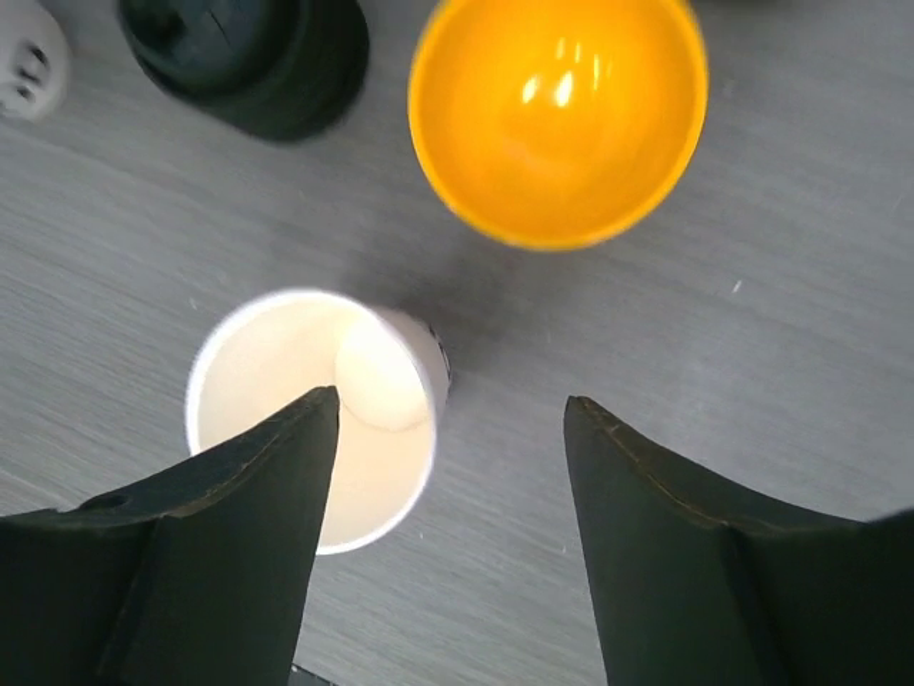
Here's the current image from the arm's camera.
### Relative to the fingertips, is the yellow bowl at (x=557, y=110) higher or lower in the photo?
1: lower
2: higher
2

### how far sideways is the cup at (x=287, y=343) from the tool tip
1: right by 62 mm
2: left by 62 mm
2

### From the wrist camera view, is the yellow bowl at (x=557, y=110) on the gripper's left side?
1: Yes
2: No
2

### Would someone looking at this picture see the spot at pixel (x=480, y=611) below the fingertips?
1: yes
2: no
1

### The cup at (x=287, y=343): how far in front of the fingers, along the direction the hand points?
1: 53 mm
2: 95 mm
1

